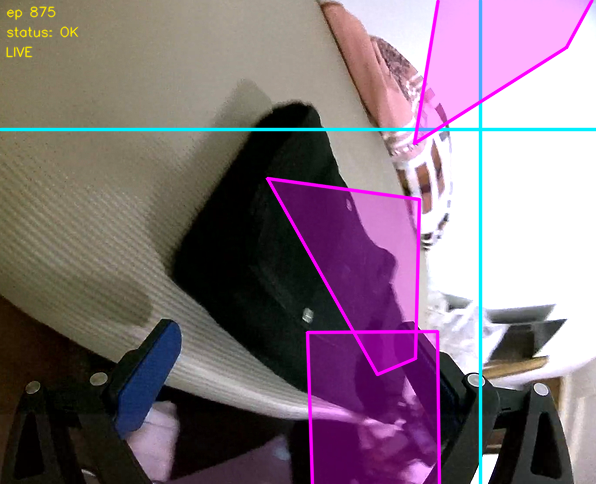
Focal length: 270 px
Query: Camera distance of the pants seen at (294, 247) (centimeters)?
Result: Approximately 17.4 cm
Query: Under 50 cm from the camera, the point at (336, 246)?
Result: Yes
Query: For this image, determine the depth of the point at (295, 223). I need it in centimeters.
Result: Approximately 17.4 cm
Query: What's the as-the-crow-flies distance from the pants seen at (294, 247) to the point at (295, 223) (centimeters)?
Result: Approximately 1.5 cm
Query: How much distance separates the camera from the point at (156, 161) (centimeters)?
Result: Approximately 12.4 cm
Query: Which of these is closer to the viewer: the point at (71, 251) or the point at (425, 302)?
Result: The point at (71, 251)
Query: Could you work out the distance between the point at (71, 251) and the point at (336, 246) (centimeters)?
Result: Approximately 19.5 cm
